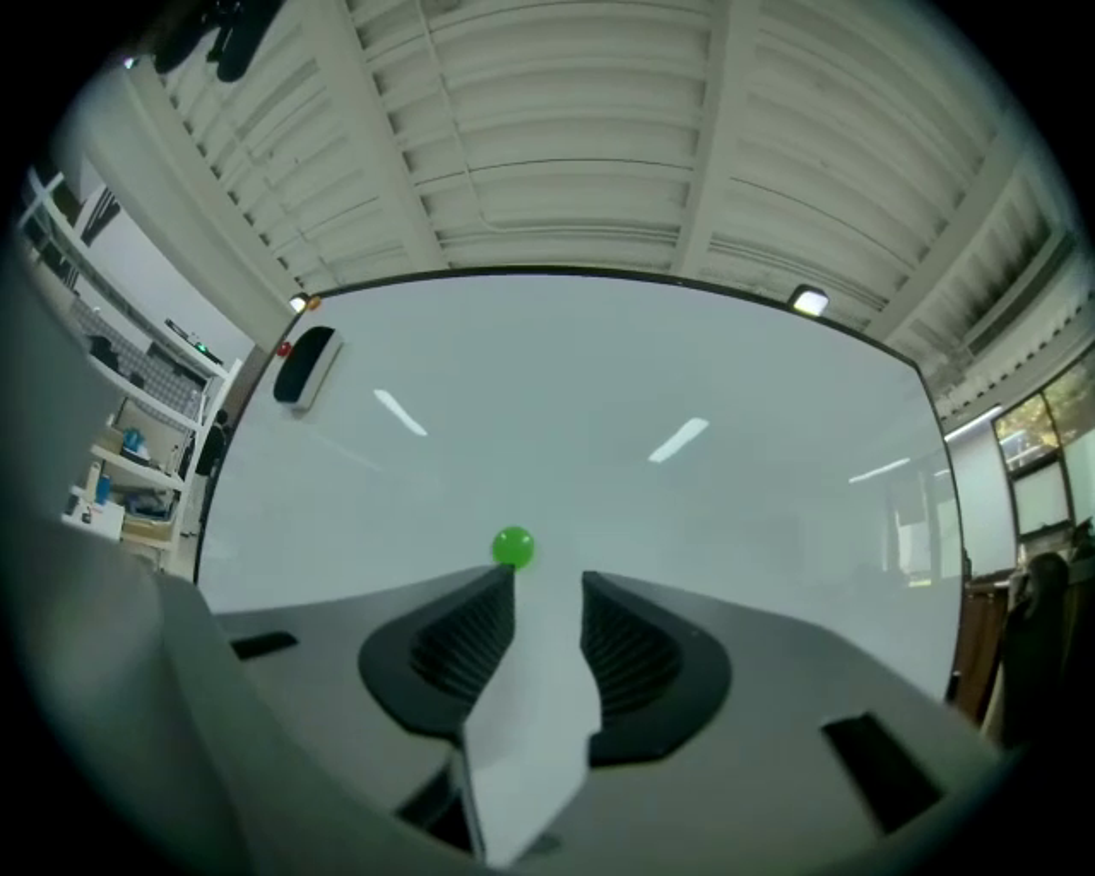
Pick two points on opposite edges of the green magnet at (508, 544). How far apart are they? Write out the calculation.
True size: about 3.2 cm
Opposite edges: (493, 539), (532, 552)
Size in the image = sqrt((532 - 493)^2 + (552 - 539)^2) = 41 px
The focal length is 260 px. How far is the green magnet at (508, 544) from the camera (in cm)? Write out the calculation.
Distance from the camera = focal length * true size / size in the image = 260 * 3.2 / 41 = 20.3 cm
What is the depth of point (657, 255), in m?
1.313
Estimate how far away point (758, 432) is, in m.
0.212
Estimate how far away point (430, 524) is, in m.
0.202
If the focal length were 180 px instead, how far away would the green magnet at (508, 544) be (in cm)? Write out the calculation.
Distance from the camera = focal length * true size / size in the image = 180 * 3.2 / 41 = 14.0 cm
